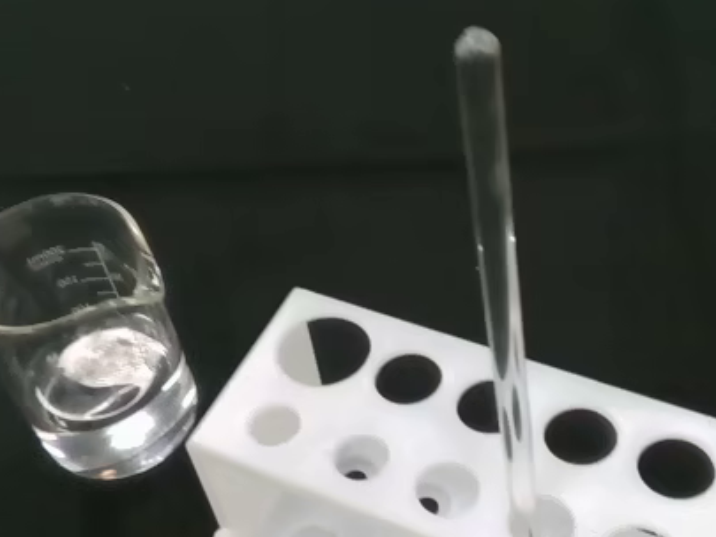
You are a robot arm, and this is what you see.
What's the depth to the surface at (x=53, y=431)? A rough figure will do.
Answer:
I'd estimate 41 cm.
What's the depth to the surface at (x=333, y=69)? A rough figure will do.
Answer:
I'd estimate 60 cm.
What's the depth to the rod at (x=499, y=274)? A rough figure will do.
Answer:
I'd estimate 23 cm.
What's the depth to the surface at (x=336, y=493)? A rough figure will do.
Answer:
I'd estimate 32 cm.
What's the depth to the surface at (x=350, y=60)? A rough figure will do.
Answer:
I'd estimate 60 cm.
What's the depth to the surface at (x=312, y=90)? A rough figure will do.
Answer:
I'd estimate 59 cm.
